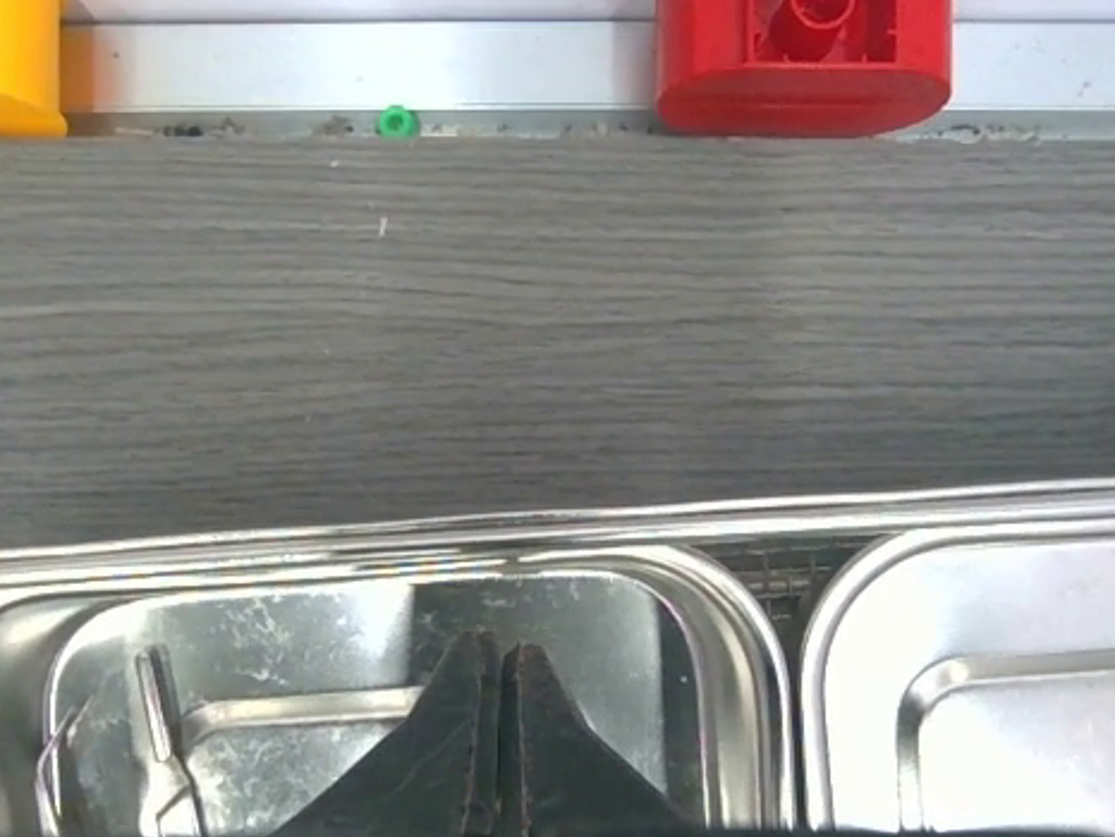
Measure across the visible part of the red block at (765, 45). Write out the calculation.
Actual size: about 5.9 cm
Edges: (659, 45), (948, 45)
Size in the image = 948 - 659 = 289 px
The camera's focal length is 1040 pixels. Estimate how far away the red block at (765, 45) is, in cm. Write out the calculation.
Distance = focal length * actual size / size in the image = 1040 * 5.9 / 289 = 21.2 cm
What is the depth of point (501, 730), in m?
0.11
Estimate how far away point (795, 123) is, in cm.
23.1
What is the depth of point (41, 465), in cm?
23.3
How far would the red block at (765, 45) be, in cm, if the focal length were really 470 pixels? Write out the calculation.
Distance = focal length * actual size / size in the image = 470 * 5.9 / 289 = 9.6 cm
